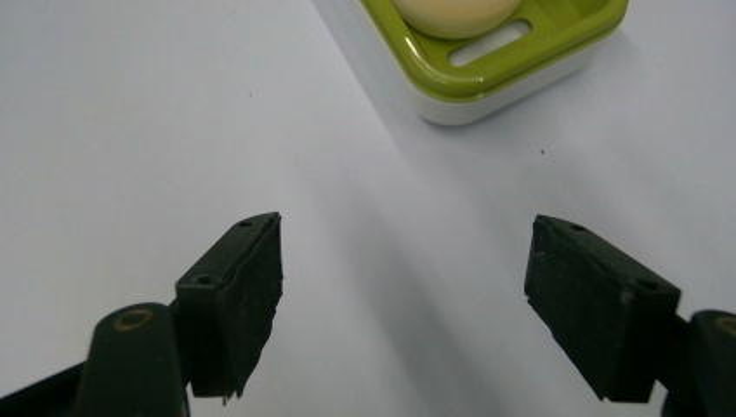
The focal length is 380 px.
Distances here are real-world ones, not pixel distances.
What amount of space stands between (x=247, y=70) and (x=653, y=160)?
188mm

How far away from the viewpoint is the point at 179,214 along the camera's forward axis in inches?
6.69

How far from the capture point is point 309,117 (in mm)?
176

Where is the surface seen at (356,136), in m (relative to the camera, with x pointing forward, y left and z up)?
(0.171, 0.005, 0.032)

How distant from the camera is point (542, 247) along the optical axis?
0.091 meters

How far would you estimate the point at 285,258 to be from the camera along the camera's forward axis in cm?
16.0

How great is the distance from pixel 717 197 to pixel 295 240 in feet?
0.565

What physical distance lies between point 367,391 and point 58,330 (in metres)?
0.136

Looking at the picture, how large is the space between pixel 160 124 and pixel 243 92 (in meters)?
0.043

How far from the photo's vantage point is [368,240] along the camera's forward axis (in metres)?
0.158

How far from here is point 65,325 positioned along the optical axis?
16.2 cm

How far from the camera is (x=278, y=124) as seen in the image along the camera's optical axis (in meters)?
0.177

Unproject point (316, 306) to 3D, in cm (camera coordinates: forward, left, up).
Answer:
(15.3, 2.1, -4.0)

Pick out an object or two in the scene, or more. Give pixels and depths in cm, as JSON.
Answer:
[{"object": "green dish", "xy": [512, 59], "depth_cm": 13.8}]

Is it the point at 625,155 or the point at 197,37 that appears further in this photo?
the point at 197,37

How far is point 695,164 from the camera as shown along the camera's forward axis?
155 millimetres

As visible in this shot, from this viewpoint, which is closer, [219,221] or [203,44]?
[219,221]

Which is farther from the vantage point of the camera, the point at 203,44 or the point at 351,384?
the point at 203,44
